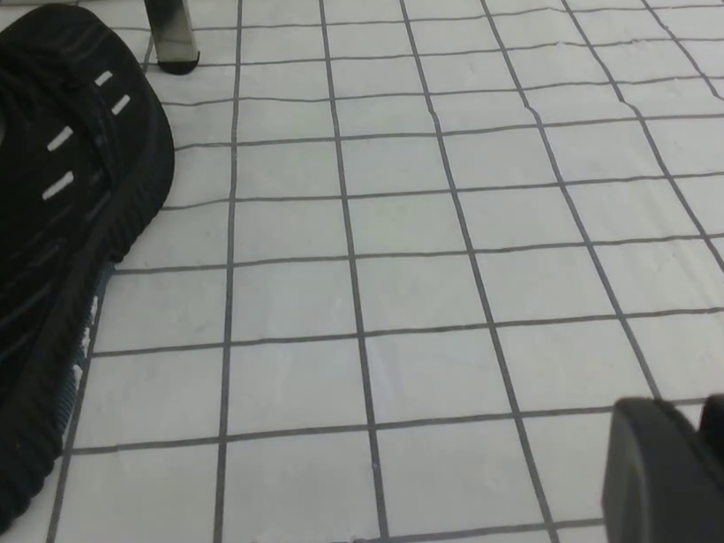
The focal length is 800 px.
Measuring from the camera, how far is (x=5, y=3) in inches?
18.84

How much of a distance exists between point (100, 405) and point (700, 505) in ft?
0.750

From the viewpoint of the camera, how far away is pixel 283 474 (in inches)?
10.15

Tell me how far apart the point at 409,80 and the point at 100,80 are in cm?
16.7

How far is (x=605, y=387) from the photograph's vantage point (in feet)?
0.933

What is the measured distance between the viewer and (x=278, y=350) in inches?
11.61

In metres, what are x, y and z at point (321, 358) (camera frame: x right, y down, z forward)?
(-0.015, 0.032, 0.292)

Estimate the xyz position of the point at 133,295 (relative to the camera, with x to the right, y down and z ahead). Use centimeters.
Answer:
(-8.9, 0.9, 31.4)

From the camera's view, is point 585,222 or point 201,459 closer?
point 201,459

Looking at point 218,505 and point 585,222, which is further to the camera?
point 585,222

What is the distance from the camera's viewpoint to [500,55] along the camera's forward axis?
1.455ft

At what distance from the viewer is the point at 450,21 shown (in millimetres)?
469

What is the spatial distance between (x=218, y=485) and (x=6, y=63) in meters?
0.158

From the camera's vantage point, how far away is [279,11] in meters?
0.476

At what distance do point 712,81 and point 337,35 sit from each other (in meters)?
0.205

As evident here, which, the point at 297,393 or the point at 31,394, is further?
the point at 297,393

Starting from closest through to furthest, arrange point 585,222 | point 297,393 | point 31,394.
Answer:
point 31,394
point 297,393
point 585,222

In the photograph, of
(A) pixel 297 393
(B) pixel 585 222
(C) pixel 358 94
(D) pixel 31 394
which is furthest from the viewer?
(C) pixel 358 94

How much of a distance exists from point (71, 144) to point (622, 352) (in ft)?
0.685

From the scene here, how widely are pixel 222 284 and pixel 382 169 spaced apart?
0.099m

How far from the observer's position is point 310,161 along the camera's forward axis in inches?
14.79

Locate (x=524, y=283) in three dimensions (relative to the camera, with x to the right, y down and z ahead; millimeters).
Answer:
(65, 5, 320)

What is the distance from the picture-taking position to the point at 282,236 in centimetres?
33.8
